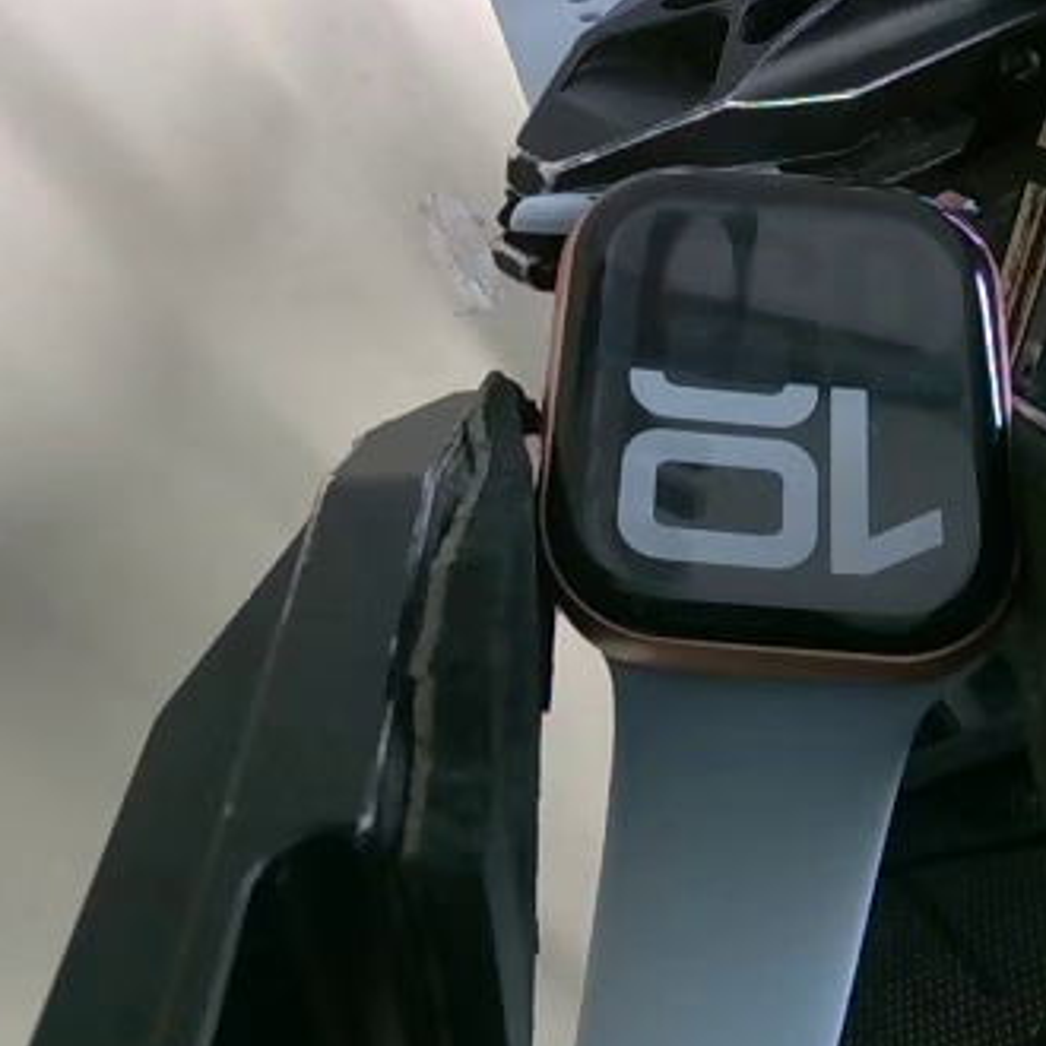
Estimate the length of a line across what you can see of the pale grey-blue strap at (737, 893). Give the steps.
Actual size ≈ 2.1 cm
Edge pixels: (599, 878), (867, 909)
Size in pixels = √((867 − 599)² + (909 − 878)²) = 270 px
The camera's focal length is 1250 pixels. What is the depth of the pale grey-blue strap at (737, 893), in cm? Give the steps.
Depth = focal length × actual size / size in pixels = 1250 × 2.1 / 270 = 9.7 cm
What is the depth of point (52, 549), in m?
0.139
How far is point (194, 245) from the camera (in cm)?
17.7
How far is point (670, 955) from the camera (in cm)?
9.5
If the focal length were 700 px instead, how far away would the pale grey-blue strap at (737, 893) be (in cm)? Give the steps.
Depth = focal length × actual size / size in pixels = 700 × 2.1 / 270 = 5.4 cm
